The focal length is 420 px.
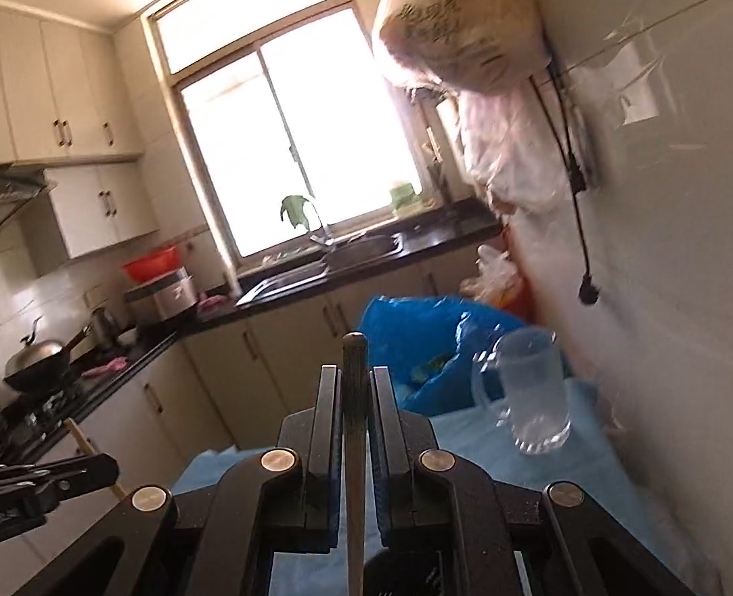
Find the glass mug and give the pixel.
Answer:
(535, 391)

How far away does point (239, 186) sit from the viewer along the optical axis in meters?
2.172

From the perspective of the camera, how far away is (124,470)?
1174mm

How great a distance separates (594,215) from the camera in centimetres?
56.9

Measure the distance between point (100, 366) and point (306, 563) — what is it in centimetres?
144.3

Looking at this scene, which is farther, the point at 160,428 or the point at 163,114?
the point at 163,114

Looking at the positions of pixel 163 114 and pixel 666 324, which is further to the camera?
pixel 163 114

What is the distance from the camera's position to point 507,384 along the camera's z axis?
19.35 inches

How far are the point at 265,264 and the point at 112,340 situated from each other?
3.008 ft

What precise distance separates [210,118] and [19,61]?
115.5cm

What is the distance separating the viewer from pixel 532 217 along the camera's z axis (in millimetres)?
968

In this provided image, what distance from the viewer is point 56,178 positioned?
1.416 m

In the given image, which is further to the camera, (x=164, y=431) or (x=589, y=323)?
(x=164, y=431)

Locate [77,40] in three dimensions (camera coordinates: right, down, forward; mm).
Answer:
(-1547, -1361, 1500)

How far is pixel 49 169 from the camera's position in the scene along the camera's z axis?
1.372 m

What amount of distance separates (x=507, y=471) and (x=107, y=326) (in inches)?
75.88

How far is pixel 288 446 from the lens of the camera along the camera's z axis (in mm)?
89

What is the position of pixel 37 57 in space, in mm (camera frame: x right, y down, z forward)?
(-1520, -1090, 1218)
